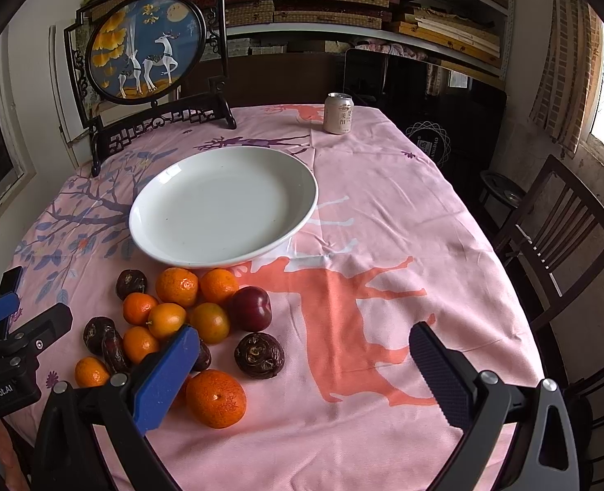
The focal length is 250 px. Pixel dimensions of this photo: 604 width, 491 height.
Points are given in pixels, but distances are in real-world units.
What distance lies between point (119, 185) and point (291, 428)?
50.0 cm

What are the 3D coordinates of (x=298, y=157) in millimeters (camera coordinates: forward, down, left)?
(424, -153, 6)

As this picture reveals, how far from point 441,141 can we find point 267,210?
124.5cm

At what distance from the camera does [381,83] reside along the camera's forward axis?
98.5cm

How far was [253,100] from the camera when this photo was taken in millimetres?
1105

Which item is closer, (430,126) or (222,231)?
(222,231)

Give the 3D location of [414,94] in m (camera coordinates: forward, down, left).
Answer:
(0.996, -0.751, -0.553)

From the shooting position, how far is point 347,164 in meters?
0.417

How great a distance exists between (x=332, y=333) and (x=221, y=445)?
139 millimetres

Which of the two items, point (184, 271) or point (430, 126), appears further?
point (430, 126)

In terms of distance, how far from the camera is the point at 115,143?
1.593 ft

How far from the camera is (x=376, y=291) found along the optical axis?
24.3 cm

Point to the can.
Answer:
[339,114]

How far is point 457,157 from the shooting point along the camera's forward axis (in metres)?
1.171

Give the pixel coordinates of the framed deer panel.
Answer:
(143, 47)

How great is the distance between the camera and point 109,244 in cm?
28.6

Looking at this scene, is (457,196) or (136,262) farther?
(457,196)

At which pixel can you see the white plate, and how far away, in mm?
(223,207), 327 mm

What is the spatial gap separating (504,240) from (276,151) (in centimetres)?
79.1

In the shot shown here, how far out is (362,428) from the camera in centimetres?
15.2
